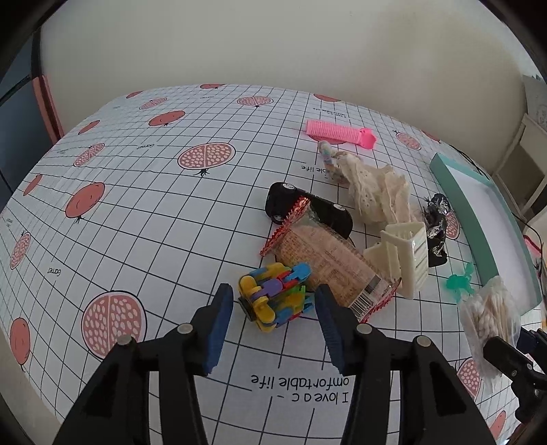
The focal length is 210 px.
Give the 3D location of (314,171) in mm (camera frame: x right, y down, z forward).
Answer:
(48, -74, 231)

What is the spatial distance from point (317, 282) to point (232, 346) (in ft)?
0.230

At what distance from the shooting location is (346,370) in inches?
2.46

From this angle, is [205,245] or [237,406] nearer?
[237,406]

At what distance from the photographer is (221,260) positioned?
0.524 feet

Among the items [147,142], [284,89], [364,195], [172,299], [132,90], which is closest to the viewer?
[172,299]

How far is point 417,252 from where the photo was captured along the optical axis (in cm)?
11.8

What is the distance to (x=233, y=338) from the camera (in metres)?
0.127

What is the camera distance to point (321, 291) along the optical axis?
0.106m

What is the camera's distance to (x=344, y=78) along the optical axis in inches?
15.76

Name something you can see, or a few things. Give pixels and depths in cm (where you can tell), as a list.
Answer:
- crumpled cream lace cloth (379, 192)
- pink plastic comb-like roller (338, 132): 26.6 cm
- multicoloured plastic link toy (274, 294): 11.4 cm
- black toy car (332, 214): 15.5 cm
- cream slotted plastic holder (407, 253): 11.6 cm
- shallow teal-edged white tray (479, 219)

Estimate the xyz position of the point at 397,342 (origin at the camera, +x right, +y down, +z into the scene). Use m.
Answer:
(0.053, 0.045, 0.069)

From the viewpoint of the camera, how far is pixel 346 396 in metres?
0.105

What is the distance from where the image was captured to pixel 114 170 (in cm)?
22.1

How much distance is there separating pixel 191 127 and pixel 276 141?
14.3cm

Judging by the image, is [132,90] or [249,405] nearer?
[249,405]

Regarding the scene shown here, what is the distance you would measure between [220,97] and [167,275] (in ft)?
1.305

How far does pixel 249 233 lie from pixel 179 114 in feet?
1.012
